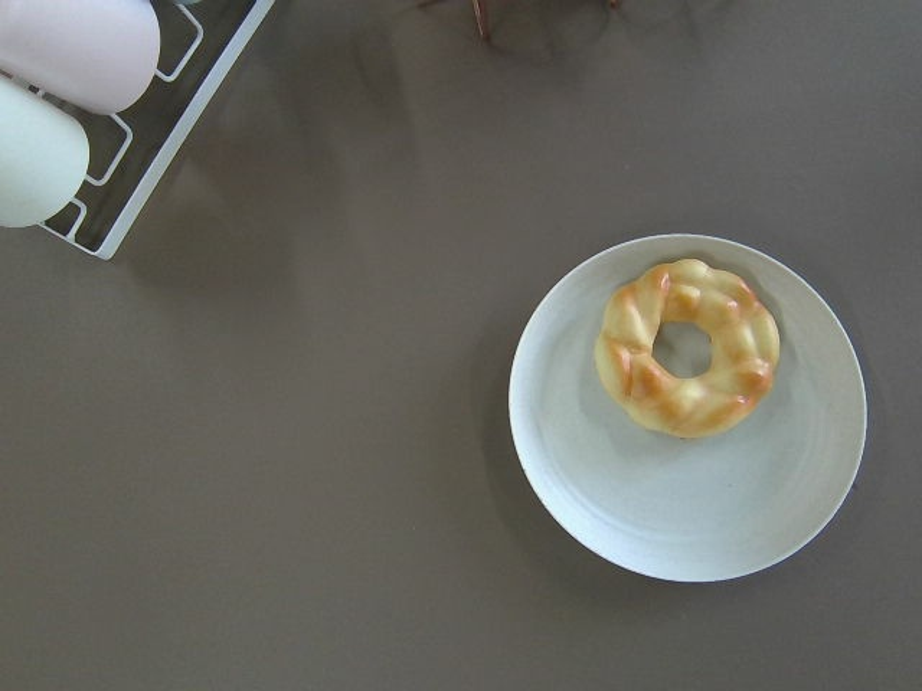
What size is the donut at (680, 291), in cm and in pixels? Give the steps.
True span ≈ 10.0 cm
Opposite edges: (631, 283), (744, 418)
Span in the image = √((744 − 631)² + (418 − 283)²) = 176 px
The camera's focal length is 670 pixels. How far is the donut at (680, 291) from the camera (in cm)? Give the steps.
Distance from the camera = focal length × true span / span in the image = 670 × 10.0 / 176 = 38.1 cm
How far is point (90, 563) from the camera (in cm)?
42.3
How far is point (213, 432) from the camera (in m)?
0.428
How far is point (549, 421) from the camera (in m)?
0.405
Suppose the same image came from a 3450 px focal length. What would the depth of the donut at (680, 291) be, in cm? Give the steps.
Distance from the camera = focal length × true span / span in the image = 3450 × 10.0 / 176 = 196.0 cm
